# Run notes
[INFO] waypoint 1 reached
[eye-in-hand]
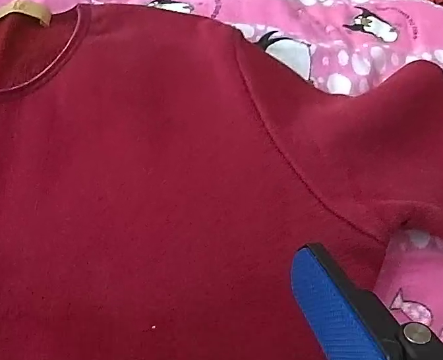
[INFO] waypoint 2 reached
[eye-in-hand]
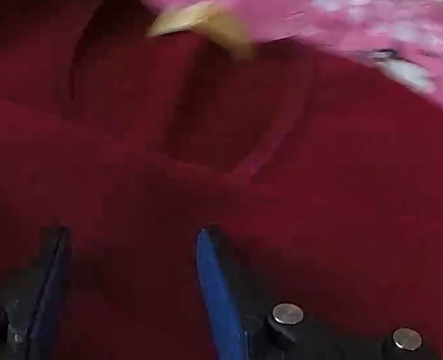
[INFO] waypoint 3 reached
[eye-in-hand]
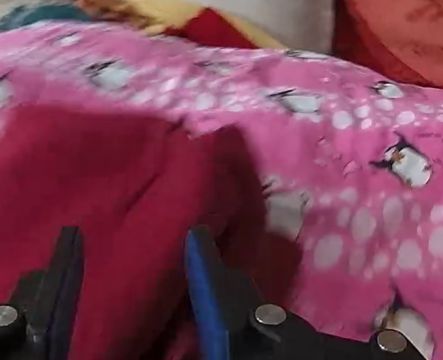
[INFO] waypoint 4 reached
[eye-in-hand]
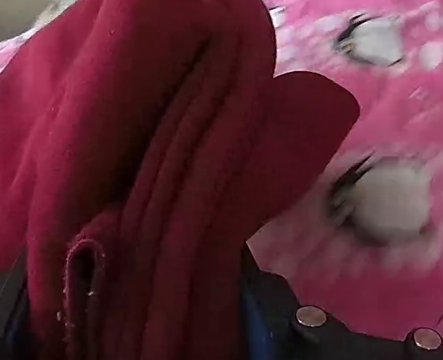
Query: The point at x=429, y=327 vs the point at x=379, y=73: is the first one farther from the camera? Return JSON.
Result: {"result": false}
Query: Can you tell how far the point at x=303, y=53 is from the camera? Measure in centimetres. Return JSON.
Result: {"result_cm": 27.4}
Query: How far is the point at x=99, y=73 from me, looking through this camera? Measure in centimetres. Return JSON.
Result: {"result_cm": 9.4}
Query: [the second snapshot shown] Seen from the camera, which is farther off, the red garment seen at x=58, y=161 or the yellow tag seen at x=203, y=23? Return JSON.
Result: {"result": "yellow tag"}
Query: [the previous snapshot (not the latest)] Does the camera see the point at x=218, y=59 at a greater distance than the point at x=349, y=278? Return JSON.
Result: {"result": true}
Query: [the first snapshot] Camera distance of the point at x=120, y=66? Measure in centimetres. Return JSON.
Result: {"result_cm": 23.0}
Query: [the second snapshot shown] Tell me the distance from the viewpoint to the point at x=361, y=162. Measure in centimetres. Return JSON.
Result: {"result_cm": 14.5}
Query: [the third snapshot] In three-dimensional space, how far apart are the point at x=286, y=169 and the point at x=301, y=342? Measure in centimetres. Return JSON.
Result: {"result_cm": 23.2}
